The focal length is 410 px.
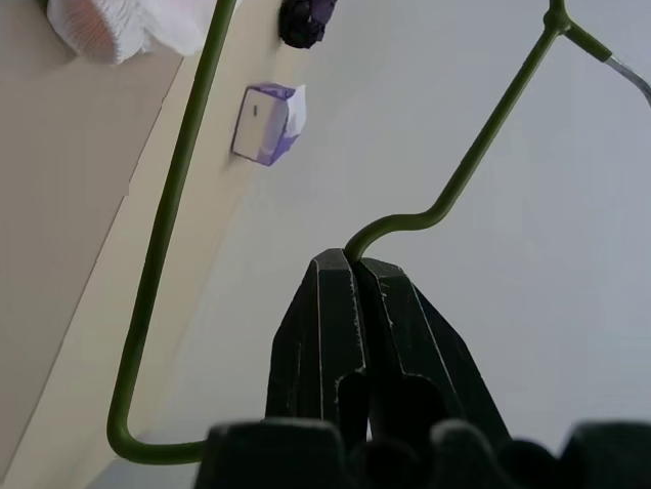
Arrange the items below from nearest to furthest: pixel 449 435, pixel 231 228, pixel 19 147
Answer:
pixel 449 435 < pixel 19 147 < pixel 231 228

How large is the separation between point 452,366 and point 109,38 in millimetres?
208

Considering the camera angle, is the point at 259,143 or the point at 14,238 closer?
the point at 14,238

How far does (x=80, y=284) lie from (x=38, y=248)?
0.067 m

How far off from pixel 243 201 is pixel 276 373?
2.121ft

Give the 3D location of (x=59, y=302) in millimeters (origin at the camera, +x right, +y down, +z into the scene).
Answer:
(-194, 43, 291)

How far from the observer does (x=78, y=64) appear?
0.722 ft

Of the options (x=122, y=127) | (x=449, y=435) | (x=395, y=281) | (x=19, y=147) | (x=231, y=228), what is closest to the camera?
(x=449, y=435)

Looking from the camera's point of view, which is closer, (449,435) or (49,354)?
(449,435)

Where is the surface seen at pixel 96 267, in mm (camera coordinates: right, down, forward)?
(-184, 18, 321)

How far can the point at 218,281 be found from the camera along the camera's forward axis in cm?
67.8

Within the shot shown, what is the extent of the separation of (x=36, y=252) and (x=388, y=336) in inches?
10.42

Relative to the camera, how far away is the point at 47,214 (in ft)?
0.802

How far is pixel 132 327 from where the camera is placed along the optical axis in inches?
3.40

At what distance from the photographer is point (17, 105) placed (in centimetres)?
19.4

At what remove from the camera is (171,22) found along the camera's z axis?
22.6 centimetres

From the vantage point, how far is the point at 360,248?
93 mm

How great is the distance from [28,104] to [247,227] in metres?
0.490

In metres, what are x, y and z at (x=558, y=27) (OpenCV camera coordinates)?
(0.055, -0.051, 0.095)

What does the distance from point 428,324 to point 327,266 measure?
2.3cm

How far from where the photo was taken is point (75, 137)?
24.2cm

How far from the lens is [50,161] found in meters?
0.230

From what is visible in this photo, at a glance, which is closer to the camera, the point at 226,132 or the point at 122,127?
the point at 122,127
